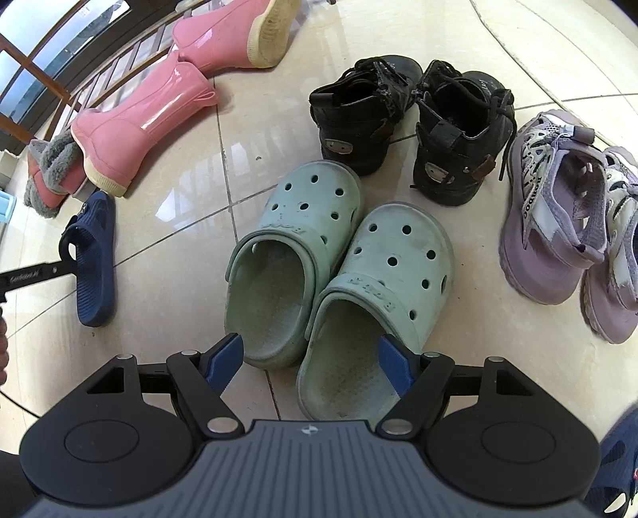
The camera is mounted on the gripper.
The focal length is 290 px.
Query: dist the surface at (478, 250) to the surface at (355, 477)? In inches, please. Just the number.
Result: 8.6
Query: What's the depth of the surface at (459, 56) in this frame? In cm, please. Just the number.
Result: 26.8
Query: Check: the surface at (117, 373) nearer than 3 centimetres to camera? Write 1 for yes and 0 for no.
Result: 0
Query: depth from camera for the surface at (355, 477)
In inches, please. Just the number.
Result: 1.6
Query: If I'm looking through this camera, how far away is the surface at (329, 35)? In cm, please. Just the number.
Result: 33.4
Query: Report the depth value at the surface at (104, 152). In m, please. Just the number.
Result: 0.292
